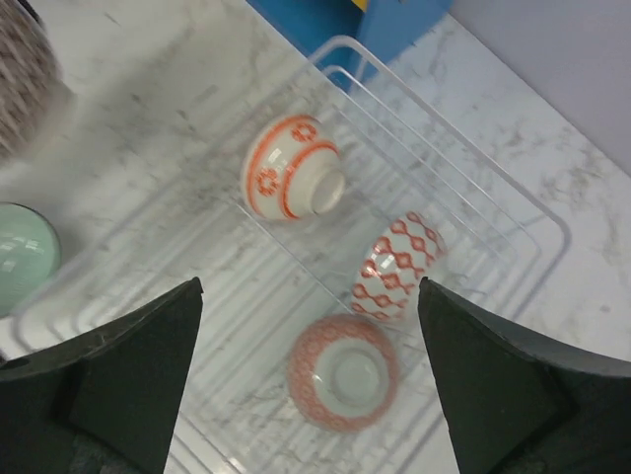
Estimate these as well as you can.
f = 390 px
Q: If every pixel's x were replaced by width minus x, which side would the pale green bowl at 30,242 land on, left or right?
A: right
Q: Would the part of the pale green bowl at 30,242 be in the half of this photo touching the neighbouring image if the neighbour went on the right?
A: no
